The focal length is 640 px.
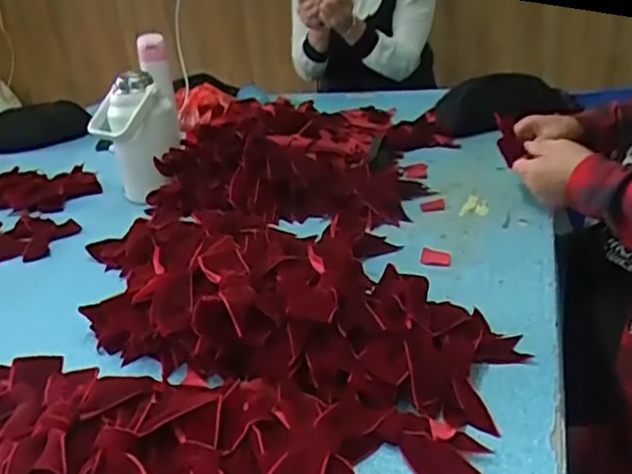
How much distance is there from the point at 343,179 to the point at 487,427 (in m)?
0.532

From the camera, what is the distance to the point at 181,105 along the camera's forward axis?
146.7 centimetres

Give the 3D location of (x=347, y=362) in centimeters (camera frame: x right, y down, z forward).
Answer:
(2.5, 10.0, 51.2)

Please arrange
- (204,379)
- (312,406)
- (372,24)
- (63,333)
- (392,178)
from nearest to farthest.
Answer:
(312,406) < (204,379) < (63,333) < (392,178) < (372,24)

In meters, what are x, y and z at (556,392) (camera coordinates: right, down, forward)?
(0.192, 0.123, 0.509)

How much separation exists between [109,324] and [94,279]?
190 mm

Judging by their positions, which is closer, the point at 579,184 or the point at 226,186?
the point at 579,184

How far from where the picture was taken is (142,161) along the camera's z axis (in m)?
0.980

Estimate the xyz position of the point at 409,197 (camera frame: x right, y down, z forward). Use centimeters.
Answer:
(13.5, -5.7, 92.3)

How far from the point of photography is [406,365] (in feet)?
1.676

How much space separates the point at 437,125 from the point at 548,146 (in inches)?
13.79

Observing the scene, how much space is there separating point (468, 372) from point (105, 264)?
0.497m

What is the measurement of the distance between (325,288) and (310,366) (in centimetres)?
7.6

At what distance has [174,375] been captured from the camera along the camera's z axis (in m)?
0.584

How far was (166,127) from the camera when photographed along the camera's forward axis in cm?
98.5

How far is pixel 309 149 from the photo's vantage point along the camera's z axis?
1087 mm

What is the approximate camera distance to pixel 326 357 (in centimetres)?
51.7

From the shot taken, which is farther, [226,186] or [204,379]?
[226,186]

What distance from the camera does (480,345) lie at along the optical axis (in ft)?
1.845

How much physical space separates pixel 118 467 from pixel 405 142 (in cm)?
83.5

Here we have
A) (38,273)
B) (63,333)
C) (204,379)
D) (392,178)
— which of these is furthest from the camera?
(392,178)

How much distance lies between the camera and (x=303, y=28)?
1534mm
